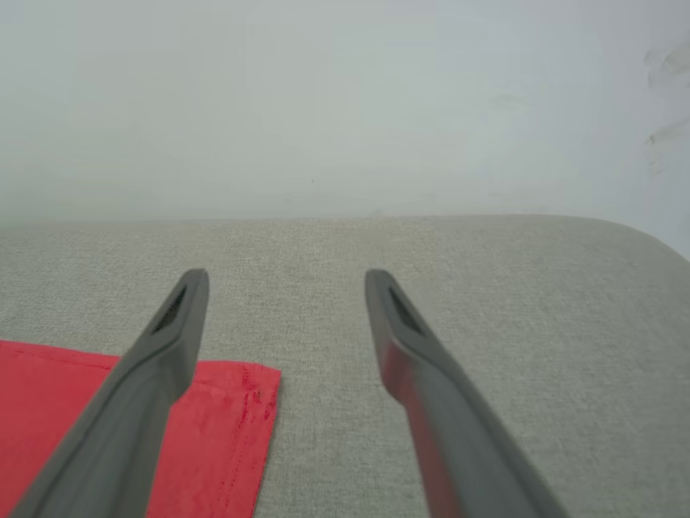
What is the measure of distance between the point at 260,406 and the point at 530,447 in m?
0.139

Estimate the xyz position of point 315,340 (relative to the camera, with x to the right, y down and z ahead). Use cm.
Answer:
(-2.0, 5.3, 25.8)

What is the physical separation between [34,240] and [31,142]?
0.731ft

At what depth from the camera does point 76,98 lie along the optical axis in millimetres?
453

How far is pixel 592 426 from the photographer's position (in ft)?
0.739

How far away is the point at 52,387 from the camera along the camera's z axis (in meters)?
0.209

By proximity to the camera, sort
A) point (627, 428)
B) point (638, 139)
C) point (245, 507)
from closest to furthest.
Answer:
point (245, 507) < point (627, 428) < point (638, 139)

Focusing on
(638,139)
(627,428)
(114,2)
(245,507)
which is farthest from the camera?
(638,139)

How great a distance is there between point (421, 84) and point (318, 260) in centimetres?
27.5

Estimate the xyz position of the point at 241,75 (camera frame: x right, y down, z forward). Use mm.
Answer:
(-123, -220, 455)

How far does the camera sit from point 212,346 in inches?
9.75

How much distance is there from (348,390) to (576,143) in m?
0.469

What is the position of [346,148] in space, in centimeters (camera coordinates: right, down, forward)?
(0.0, -14.4, 51.7)

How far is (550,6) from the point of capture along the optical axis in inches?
17.34

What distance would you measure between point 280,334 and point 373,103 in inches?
13.32

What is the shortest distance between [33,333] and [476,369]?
299 mm

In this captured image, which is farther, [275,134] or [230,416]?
[275,134]

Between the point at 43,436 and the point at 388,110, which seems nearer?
the point at 43,436

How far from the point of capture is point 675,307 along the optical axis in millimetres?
313

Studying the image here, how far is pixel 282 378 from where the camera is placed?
0.761 feet

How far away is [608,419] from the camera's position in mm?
230

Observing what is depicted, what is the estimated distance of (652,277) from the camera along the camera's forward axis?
346 millimetres

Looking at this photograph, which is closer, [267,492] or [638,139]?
[267,492]
